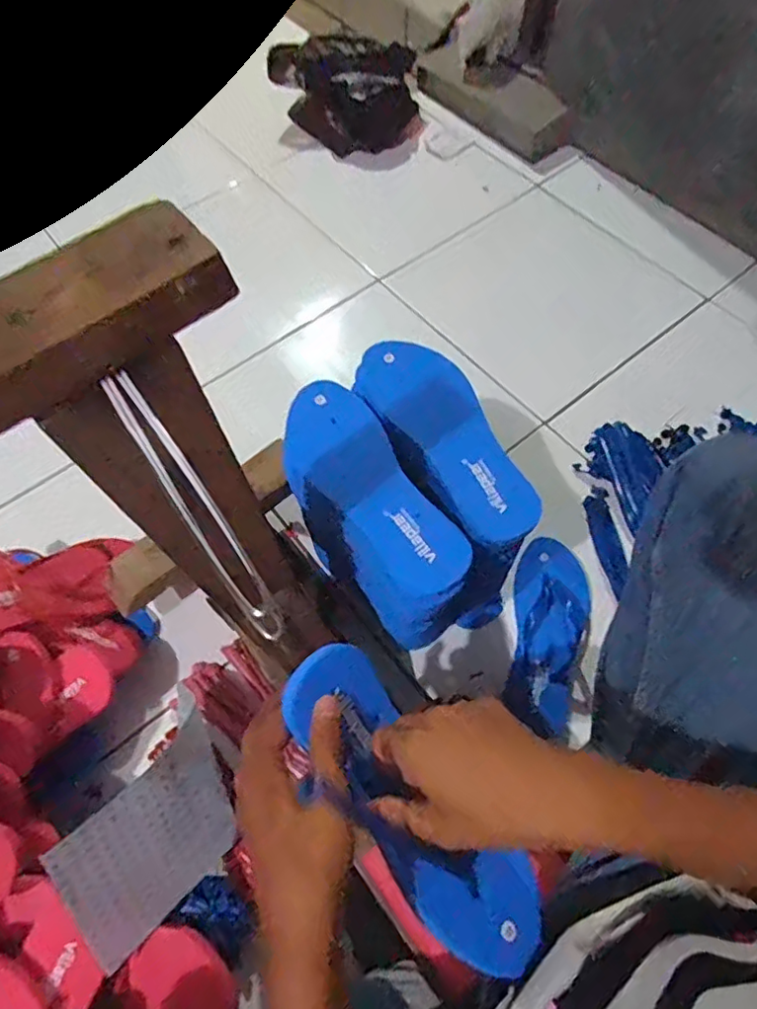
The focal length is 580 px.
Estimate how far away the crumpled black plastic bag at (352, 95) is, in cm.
116.4
